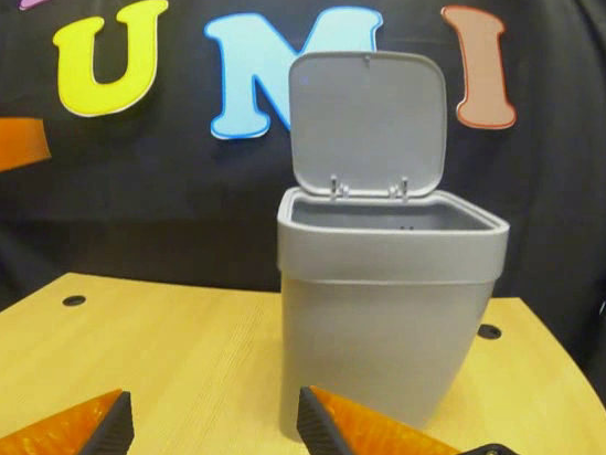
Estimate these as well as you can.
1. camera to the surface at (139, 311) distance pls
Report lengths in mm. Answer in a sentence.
Relative to the camera, the surface at (139, 311) sits at a depth of 600 millimetres.
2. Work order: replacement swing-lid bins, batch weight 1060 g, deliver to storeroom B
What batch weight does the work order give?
The work order gives a batch weight of 1060 g.
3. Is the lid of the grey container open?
Yes, the lid is standing open.
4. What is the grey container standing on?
A light wood-coloured tabletop
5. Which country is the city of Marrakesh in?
Morocco
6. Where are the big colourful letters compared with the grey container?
Behind and above it
